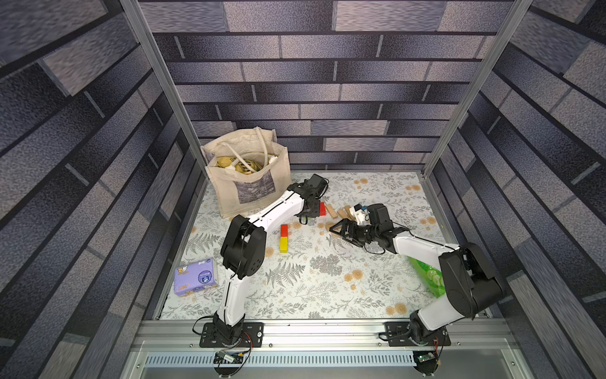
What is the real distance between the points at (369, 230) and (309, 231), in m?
0.300
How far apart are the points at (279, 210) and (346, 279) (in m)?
0.456
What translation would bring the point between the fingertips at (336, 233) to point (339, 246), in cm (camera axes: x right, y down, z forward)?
2.0, 6.4, 6.3
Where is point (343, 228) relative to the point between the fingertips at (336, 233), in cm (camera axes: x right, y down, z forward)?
1.3, -3.4, -9.6
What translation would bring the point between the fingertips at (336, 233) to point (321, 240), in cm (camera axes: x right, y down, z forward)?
-5.2, 4.4, 8.8
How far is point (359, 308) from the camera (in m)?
0.812
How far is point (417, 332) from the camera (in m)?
0.665
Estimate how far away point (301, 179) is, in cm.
120.8
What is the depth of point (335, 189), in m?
1.167
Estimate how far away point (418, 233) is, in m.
1.002
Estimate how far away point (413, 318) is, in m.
0.682
